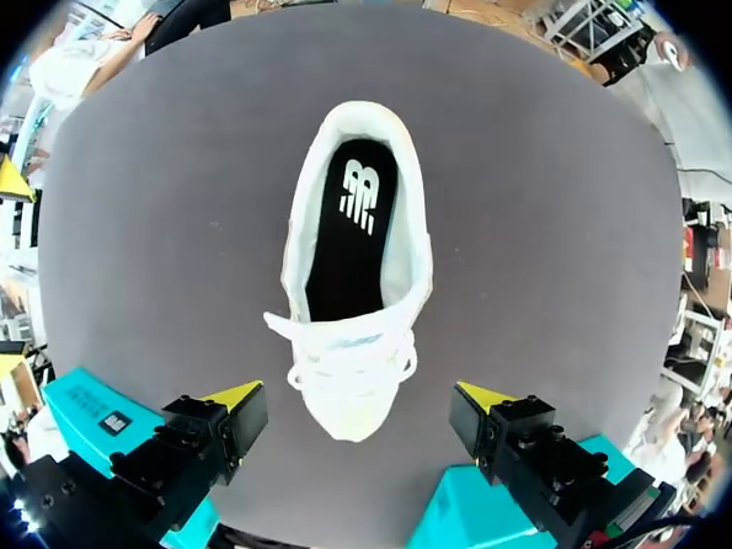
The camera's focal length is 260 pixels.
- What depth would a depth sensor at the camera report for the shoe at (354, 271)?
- 21.5 centimeters
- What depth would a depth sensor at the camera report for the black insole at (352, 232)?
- 20.9 centimeters
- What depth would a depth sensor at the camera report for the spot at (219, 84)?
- 22.9 centimeters
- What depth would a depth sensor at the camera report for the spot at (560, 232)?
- 24.6 centimeters
